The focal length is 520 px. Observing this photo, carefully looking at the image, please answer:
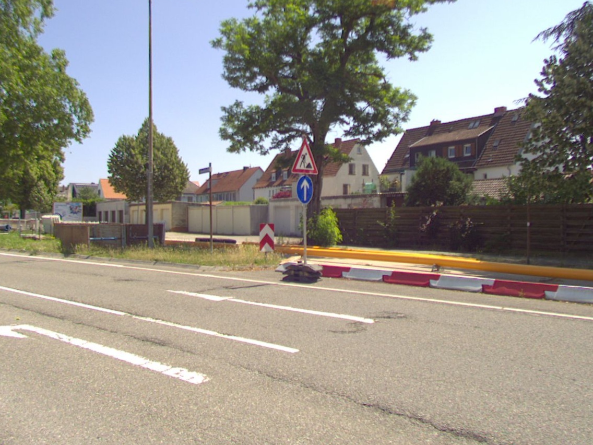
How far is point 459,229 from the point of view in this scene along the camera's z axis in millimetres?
20919

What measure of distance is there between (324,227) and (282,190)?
168ft

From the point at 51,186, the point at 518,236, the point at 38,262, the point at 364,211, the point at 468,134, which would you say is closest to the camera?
the point at 38,262

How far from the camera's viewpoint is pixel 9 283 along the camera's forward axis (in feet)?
37.0

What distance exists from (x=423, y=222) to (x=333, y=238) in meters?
3.87

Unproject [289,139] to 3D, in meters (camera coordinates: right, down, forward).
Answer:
(-0.31, -3.54, 22.84)

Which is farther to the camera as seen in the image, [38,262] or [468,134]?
[468,134]

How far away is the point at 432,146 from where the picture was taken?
2118 inches

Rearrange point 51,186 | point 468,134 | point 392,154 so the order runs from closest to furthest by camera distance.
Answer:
point 468,134, point 392,154, point 51,186

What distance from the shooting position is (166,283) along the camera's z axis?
1097 cm

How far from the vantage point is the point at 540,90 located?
15.3 meters

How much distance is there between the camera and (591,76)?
45.4 feet

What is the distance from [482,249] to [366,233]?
19.1ft

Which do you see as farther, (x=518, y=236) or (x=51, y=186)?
(x=51, y=186)

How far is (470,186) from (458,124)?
35.2 meters

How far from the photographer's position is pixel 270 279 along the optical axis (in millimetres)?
11611

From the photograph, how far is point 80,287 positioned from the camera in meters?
10.6

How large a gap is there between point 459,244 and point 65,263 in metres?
14.7

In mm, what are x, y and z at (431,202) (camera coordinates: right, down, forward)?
(5838, -870, 23002)

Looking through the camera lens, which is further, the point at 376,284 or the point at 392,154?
the point at 392,154

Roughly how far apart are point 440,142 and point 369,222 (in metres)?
32.1

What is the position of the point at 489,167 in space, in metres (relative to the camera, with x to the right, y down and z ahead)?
(17.28, -4.78, 47.73)

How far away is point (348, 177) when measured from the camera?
6685 cm
